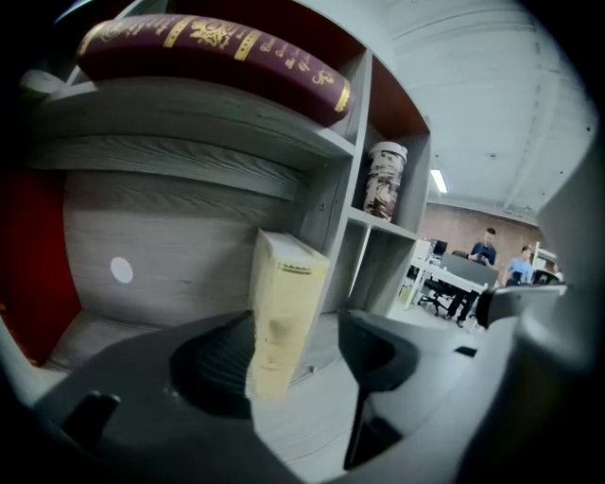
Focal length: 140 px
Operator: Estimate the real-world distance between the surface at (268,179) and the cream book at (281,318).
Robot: I'd say 191 mm.
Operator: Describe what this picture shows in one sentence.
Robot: A gripper reaches into a grey shelving unit around a pale yellow, book-like object, with a dark red book on the shelf above and people in an office in the background.
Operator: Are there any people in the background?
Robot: Yes, people can be seen in the room on the right.
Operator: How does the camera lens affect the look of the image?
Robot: Wide fisheye distortion with dark corners.
